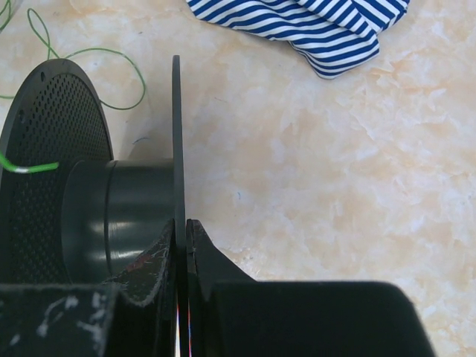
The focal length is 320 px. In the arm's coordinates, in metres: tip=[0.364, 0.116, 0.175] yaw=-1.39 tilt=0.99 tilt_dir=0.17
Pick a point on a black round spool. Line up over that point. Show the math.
Black round spool: at (78, 216)
Going straight down, the gripper lands at: (185, 223)
Error right in the picture ≈ -0.057 m
Error up in the picture ≈ 0.003 m
Picture right, in the arm's axes = (cos(yaw), sin(yaw)) = (cos(-1.39), sin(-1.39)) = (0.180, -0.984)
Picture up, in the arm's axes = (-sin(yaw), cos(yaw)) = (0.984, 0.180)
Move = error right × picture right + error up × picture up = -0.057 × (0.180, -0.984) + 0.003 × (0.984, 0.180) = (-0.007, 0.057) m
Target = tip + move = (0.364, 0.116) + (-0.007, 0.057) = (0.357, 0.173) m
Length of the move = √((-0.007)² + 0.057²) = 0.057 m
Lined up already (within 0.02 m)? 0.057 ≥ 0.02, so no
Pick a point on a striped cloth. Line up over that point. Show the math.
Striped cloth: at (330, 29)
Going straight down, the gripper lands at: (185, 223)
Error right in the picture ≈ 0.129 m
Error up in the picture ≈ 0.174 m
Picture right, in the arm's axes = (cos(yaw), sin(yaw)) = (cos(-1.39), sin(-1.39)) = (0.180, -0.984)
Picture up, in the arm's axes = (-sin(yaw), cos(yaw)) = (0.984, 0.180)
Move = error right × picture right + error up × picture up = 0.129 × (0.180, -0.984) + 0.174 × (0.984, 0.180) = (0.194, -0.096) m
Target = tip + move = (0.364, 0.116) + (0.194, -0.096) = (0.558, 0.020) m
Length of the move = √(0.194² + (-0.096)²) = 0.216 m
Lined up already (within 0.02 m)? 0.216 ≥ 0.02, so no
